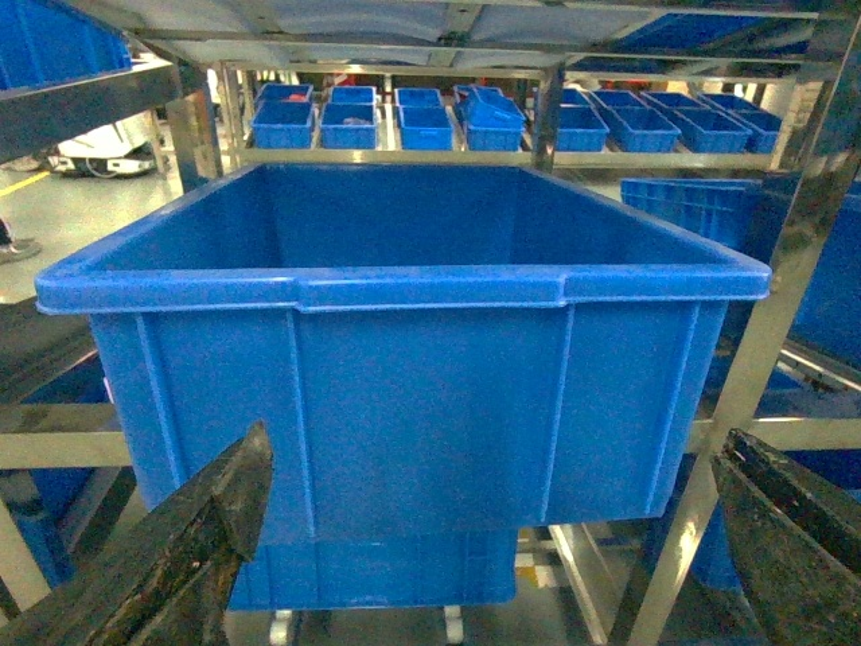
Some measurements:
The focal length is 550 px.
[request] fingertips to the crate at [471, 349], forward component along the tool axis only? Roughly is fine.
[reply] Roughly 0.15 meters
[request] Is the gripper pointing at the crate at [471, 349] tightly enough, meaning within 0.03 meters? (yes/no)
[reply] No
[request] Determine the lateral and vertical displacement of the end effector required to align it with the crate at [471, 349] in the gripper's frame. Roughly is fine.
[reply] 0.01 meters right; 0.07 meters down
